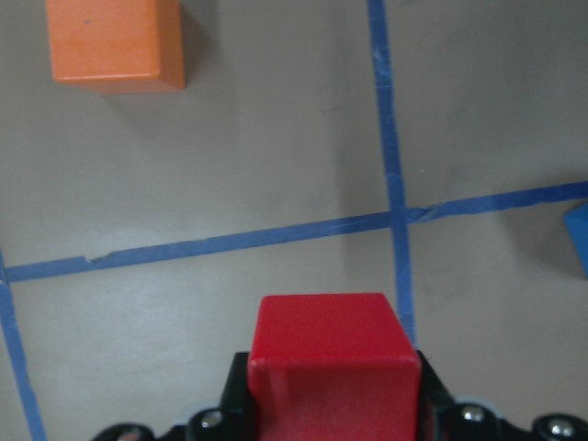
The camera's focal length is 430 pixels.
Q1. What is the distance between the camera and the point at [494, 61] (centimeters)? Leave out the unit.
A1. 24.4

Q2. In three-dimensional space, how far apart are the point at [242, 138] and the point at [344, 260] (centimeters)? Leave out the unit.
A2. 9.6

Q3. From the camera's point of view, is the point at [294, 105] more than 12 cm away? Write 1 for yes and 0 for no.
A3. 1

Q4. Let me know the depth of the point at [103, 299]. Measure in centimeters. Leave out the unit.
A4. 26.5

